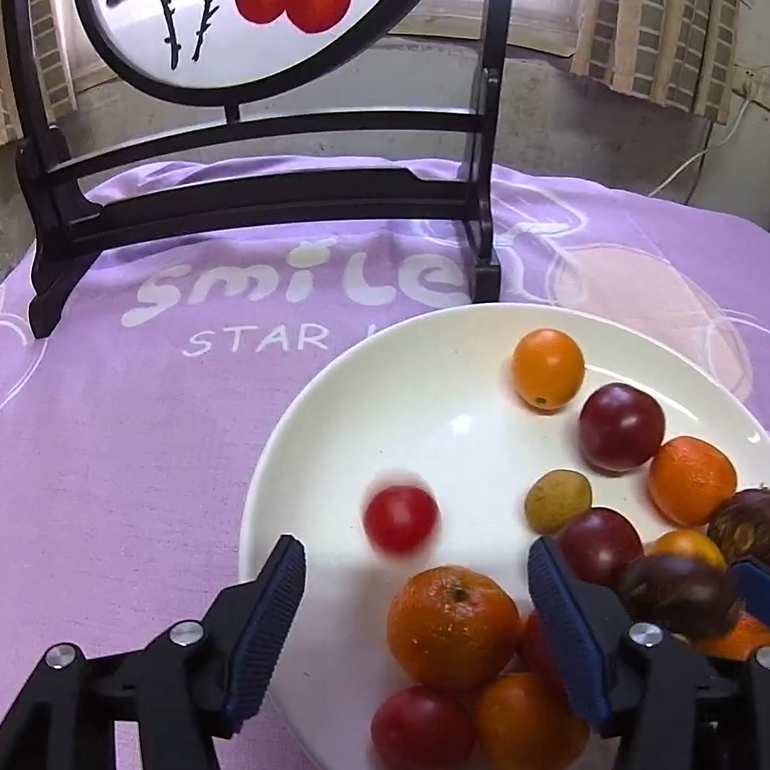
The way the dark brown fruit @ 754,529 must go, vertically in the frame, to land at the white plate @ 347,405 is up.
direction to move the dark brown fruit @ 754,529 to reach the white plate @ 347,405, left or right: left
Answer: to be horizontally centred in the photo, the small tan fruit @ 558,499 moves left.
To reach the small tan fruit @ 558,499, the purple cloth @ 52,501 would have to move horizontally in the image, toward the right.
